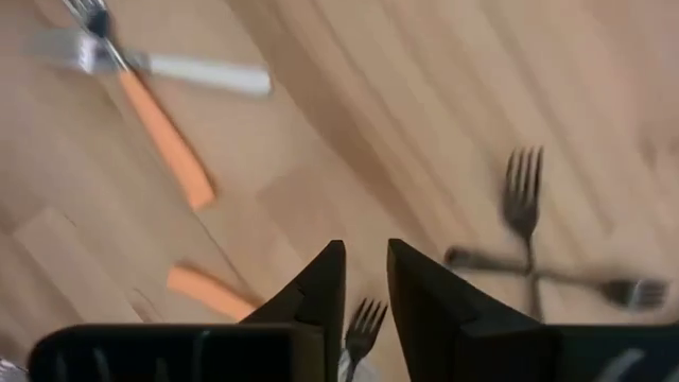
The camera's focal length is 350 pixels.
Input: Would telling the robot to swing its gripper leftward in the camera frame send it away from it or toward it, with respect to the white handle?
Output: toward it
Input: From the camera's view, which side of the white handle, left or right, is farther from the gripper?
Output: left
